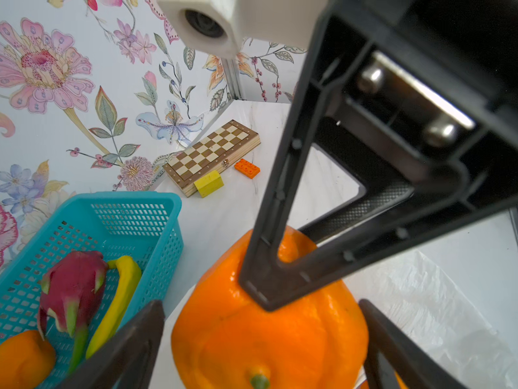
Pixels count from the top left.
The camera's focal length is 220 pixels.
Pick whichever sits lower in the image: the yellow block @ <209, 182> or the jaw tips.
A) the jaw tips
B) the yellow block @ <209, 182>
A)
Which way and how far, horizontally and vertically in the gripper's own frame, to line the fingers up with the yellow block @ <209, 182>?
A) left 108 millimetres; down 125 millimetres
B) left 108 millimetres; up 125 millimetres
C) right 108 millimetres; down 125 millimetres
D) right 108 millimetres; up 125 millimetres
A)
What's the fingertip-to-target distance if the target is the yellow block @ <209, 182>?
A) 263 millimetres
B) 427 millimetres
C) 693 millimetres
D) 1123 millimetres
B)
